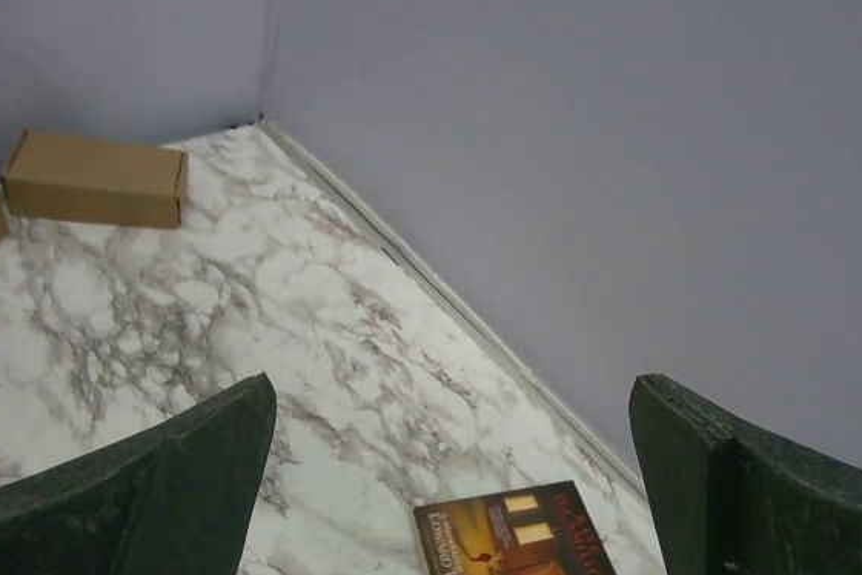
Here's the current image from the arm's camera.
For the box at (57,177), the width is 4 in.
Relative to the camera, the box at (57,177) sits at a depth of 27 in.
